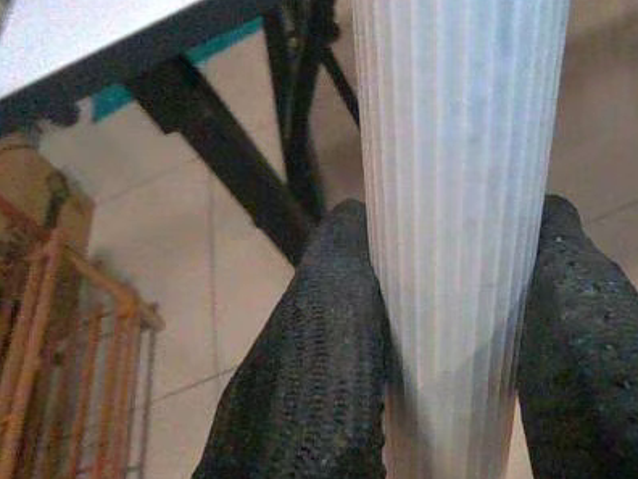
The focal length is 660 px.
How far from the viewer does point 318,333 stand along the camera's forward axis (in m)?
0.07

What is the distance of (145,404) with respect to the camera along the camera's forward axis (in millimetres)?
1119

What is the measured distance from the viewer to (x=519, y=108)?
59mm

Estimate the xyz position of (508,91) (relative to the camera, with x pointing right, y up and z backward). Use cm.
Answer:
(1.7, 1.4, -5.8)

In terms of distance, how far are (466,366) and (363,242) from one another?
0.02 meters

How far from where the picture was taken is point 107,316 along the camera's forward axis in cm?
122.8

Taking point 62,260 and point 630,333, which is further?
point 62,260

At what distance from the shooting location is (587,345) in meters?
0.06

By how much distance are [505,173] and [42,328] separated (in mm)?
968

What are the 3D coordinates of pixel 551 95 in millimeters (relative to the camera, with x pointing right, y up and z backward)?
(23, 14, -61)

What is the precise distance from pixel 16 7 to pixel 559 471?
1.258ft

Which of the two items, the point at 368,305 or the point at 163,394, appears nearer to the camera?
the point at 368,305

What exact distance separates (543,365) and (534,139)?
0.081 feet

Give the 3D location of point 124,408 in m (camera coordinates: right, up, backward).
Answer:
(-0.312, -0.271, -1.106)

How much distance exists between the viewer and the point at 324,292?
0.07 metres

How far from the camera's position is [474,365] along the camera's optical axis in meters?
0.08

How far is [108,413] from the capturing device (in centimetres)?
109.4

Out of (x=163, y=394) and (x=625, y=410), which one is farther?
(x=163, y=394)

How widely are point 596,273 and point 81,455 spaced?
1161mm

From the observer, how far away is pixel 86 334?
1.24 metres

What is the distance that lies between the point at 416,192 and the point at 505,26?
0.02m
